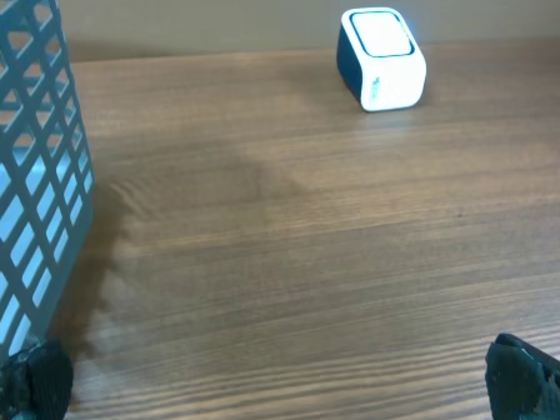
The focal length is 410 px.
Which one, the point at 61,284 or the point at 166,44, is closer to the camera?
the point at 61,284

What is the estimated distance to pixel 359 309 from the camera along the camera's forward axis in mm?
324

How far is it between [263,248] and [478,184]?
25.1 centimetres

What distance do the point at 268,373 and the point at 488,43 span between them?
687mm

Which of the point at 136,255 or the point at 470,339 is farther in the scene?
the point at 136,255

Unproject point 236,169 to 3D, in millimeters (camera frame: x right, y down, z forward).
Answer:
(-46, -44, 438)

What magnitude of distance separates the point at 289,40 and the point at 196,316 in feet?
1.591

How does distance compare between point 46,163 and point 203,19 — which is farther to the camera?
point 203,19

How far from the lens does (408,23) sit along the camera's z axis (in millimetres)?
658

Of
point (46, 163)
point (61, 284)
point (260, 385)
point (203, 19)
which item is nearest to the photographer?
point (46, 163)

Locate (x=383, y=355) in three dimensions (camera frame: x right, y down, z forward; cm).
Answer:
(7.6, 10.8, 29.8)

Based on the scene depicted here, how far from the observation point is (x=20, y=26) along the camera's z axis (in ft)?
0.725

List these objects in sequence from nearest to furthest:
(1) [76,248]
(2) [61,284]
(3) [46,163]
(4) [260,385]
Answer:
1. (3) [46,163]
2. (4) [260,385]
3. (2) [61,284]
4. (1) [76,248]

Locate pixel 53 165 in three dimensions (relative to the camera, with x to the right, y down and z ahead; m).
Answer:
(-0.150, -0.029, 0.267)

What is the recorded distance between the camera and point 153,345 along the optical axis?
29.6 cm

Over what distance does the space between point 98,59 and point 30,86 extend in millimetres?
413

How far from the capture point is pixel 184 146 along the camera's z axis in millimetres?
461

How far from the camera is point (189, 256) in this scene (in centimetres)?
35.3

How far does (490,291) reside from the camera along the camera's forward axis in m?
0.342

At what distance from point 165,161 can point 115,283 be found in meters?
0.157

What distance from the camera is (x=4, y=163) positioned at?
8.19 inches

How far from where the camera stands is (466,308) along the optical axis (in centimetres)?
33.0

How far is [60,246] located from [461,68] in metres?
0.607
